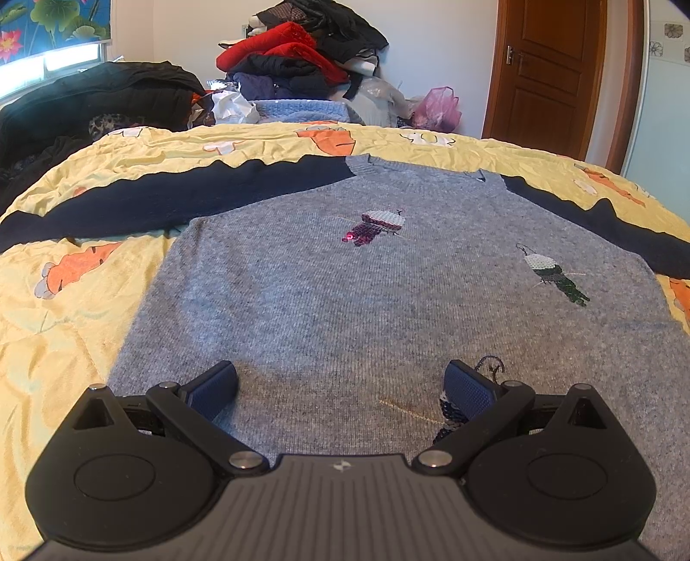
how far apart the brown door at (548, 74) and the pink bag at (437, 107)
[A] 66.6 inches
[B] 113.9 inches
[C] 38.9 inches
Answer: C
how far apart pixel (311, 62) and the grey knit sweater at (345, 302)
[A] 32.1 inches
[B] 64.2 inches
[C] 8.0 inches
[D] 16.0 inches
Answer: B
how far apart pixel (519, 183) and pixel (491, 414)
[A] 9.0 inches
[B] 26.7 inches
[C] 15.5 inches
[D] 5.2 inches
Answer: C
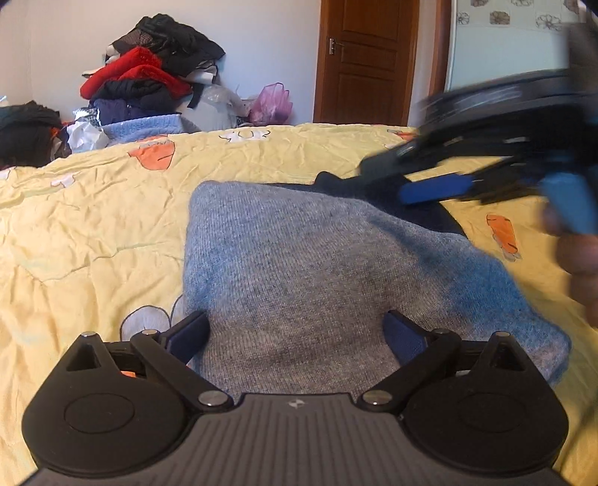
how far apart pixel (345, 397) and pixel (131, 208)
[A] 8.0 inches
[B] 11.8 inches
Answer: B
how far apart the small grey knit garment at (307, 269) and the yellow bedspread at (93, 224)
[A] 9.6 inches
[B] 17.9 inches
[C] 2.8 inches
[D] 5.2 inches
Answer: A
how far apart the wooden door at (366, 60) and the pink bag at (272, 104)
[A] 38.2 inches
[B] 69.5 inches
[C] 126.4 inches
Answer: A
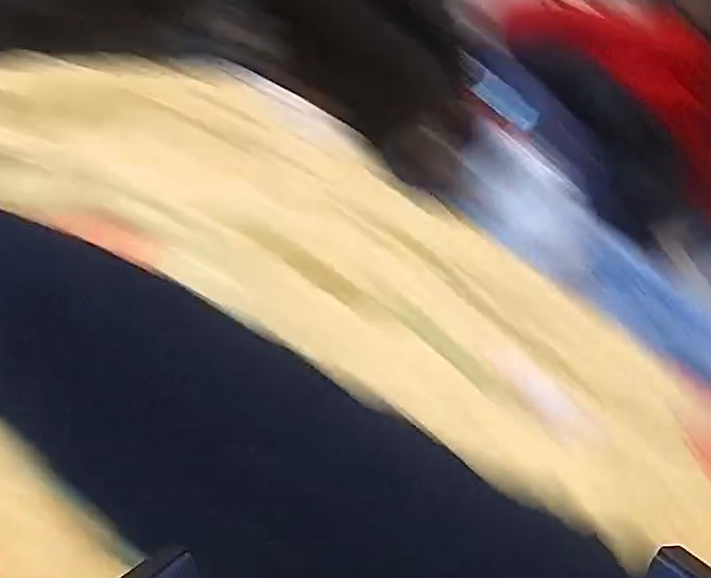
how far apart the long navy sleeve at (227, 429) and pixel (451, 479)
[A] 3.4 inches
[B] 13.8 inches
[C] 27.9 inches
[D] 6.9 inches
Answer: A
how far apart pixel (297, 13) and pixel (54, 206)
[A] 14.6 inches
[B] 7.4 inches
Answer: A
how far apart pixel (630, 70) and pixel (212, 12)
[A] 82.5 inches
[B] 44.5 inches
Answer: B
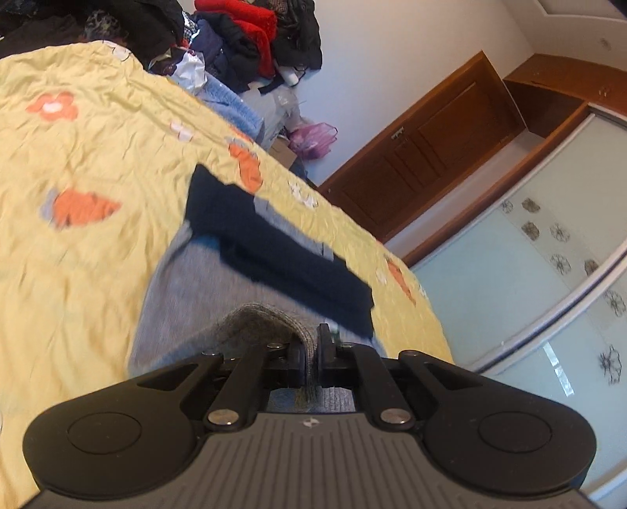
how far apart pixel (473, 242) and pixel (364, 208)
[A] 30.9 inches
[B] 55.4 inches
Answer: B
how far apart the yellow flowered bedspread at (90, 157) and the brown wooden door at (431, 157)
[A] 104.6 inches
[B] 49.1 inches
[C] 23.0 inches
[D] 10.8 inches
Answer: A
how far apart pixel (192, 305) and the small grey knit garment at (204, 290)
[A] 8.8 inches
[B] 1.1 inches
[C] 4.4 inches
[D] 2.2 inches
Answer: B
